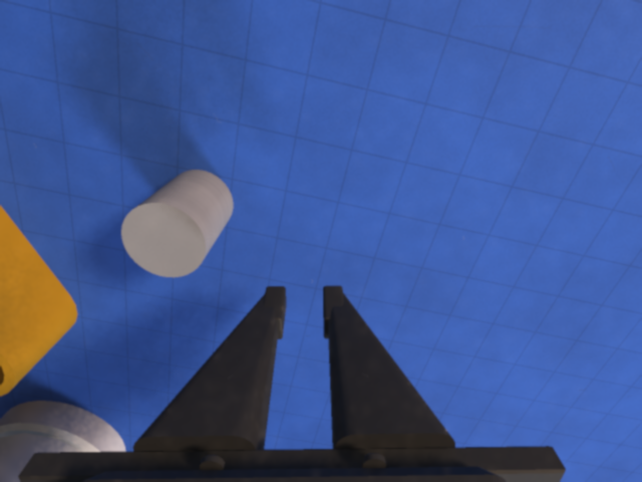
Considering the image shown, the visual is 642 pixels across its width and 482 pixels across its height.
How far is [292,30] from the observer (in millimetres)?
145

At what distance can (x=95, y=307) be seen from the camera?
0.21m

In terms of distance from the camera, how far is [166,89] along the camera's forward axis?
0.16 metres

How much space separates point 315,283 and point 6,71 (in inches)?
6.67

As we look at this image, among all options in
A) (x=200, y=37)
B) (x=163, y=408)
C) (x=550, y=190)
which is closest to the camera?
(x=200, y=37)

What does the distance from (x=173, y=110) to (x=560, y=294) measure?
220 millimetres

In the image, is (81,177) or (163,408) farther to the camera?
(163,408)

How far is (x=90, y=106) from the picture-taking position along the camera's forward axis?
161mm

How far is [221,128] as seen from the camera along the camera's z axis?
0.16 meters

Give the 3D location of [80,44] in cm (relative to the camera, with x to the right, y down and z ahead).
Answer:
(-10.0, -8.1, 15.0)

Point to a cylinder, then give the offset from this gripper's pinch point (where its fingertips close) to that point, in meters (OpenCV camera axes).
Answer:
(178,224), offset (-0.047, -0.028, -0.008)

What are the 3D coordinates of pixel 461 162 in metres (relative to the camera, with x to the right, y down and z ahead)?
(0.065, -0.037, 0.168)

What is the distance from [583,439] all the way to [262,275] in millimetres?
253

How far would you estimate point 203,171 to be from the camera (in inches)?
6.76

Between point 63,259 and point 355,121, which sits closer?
point 355,121

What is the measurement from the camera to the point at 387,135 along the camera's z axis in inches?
6.41

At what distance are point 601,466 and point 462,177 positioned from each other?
0.26 metres

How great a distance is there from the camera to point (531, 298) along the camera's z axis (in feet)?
0.66
